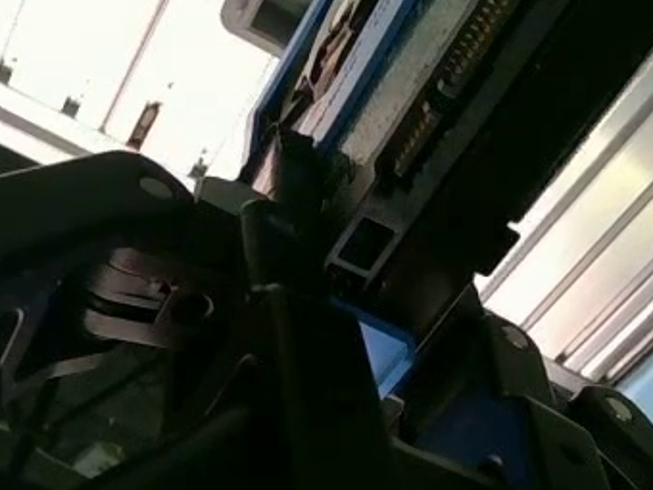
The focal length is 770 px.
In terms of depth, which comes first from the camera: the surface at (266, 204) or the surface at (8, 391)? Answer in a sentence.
Out of the surface at (266, 204) and the surface at (8, 391), closest to the camera is the surface at (8, 391).
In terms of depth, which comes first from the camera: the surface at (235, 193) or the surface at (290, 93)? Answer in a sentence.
Out of the surface at (235, 193) and the surface at (290, 93), closest to the camera is the surface at (235, 193).
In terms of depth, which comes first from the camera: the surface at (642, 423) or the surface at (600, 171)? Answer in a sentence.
Out of the surface at (642, 423) and the surface at (600, 171), closest to the camera is the surface at (642, 423).
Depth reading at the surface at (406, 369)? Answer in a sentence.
The z-distance from the camera to the surface at (406, 369) is 0.129 m.
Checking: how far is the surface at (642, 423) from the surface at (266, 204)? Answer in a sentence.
Taking depth into account, the surface at (642, 423) and the surface at (266, 204) are 0.068 m apart.
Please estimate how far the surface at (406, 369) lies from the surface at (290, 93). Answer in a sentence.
The segment joining the surface at (406, 369) and the surface at (290, 93) has a length of 0.085 m.
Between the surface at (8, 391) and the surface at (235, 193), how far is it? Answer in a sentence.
The 3D distance between the surface at (235, 193) and the surface at (8, 391) comes to 0.050 m.
